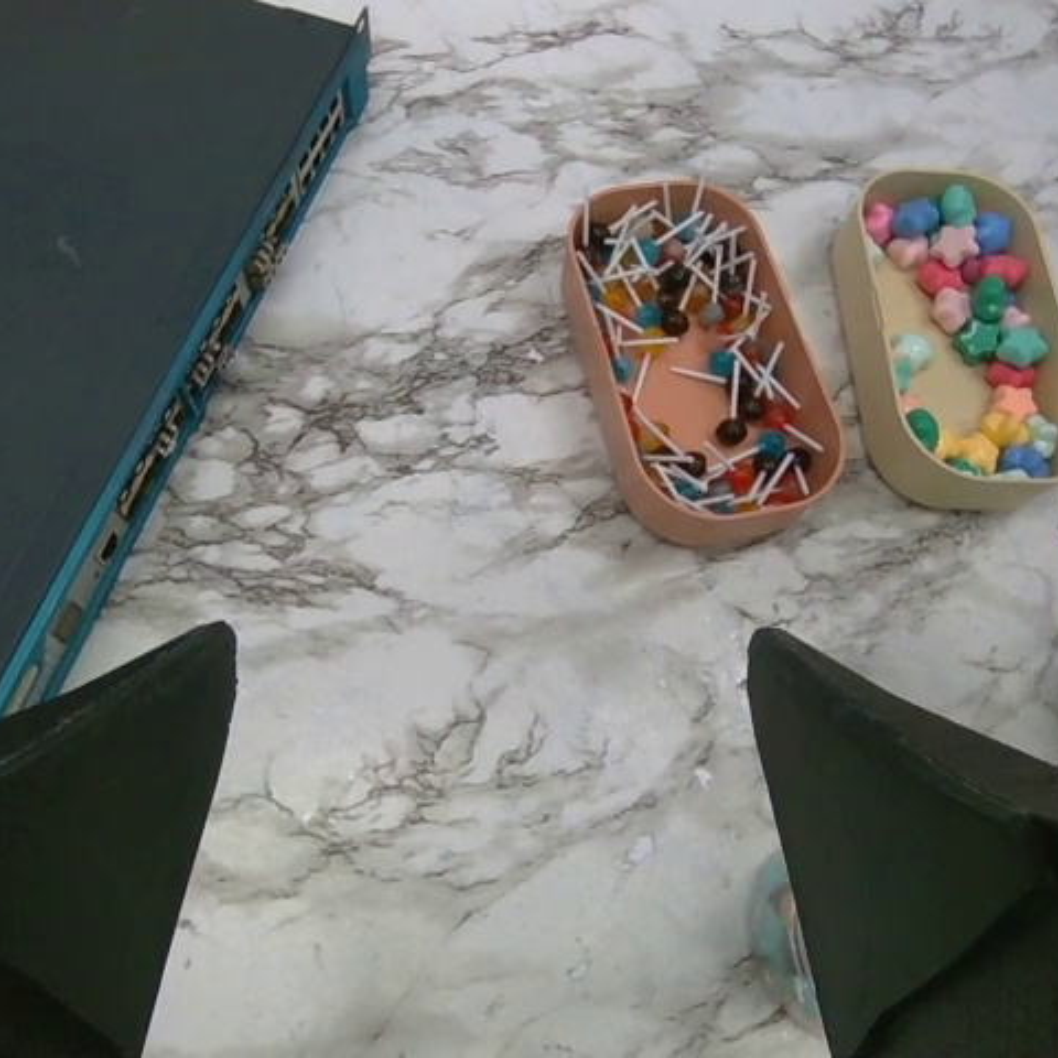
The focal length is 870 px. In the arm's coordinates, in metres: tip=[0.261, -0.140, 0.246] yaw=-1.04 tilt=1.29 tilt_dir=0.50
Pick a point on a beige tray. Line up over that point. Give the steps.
Beige tray: at (878, 318)
Where the gripper would land: (460, 811)
Gap right in the picture ≈ 0.199 m
Gap up in the picture ≈ 0.232 m
Picture right, in the arm's axes = (cos(yaw), sin(yaw)) = (cos(-1.04), sin(-1.04)) = (0.506, -0.862)
Picture up, in the arm's axes = (-sin(yaw), cos(yaw)) = (0.862, 0.506)
Move = gap right × picture right + gap up × picture up = 0.199 × (0.506, -0.862) + 0.232 × (0.862, 0.506) = (0.301, -0.054) m
New position = tip + move = (0.261, -0.140) + (0.301, -0.054) = (0.562, -0.194) m
Length of the move = √(0.301² + (-0.054)²) = 0.306 m
Lined up to begin with (within 0.02 m)? 0.306 ≥ 0.02, so no
